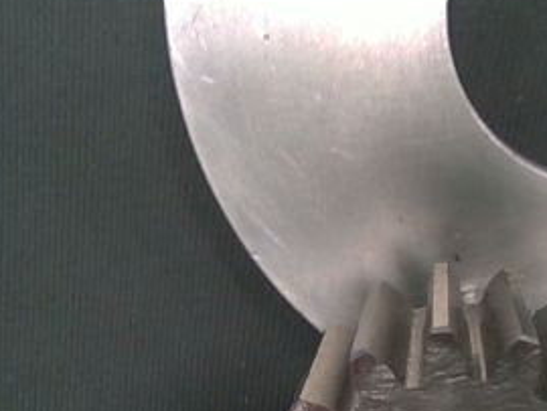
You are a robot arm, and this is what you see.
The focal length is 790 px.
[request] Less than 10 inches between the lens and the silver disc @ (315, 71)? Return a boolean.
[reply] True
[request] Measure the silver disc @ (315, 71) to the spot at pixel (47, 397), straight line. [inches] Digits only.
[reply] 3.2
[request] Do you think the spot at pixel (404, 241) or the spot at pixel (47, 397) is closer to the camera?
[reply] spot at pixel (404, 241)
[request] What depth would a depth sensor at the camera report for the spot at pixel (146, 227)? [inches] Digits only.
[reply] 5.6
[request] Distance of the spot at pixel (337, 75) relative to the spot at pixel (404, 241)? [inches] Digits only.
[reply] 1.1
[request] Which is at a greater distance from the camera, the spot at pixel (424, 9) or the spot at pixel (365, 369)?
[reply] spot at pixel (424, 9)
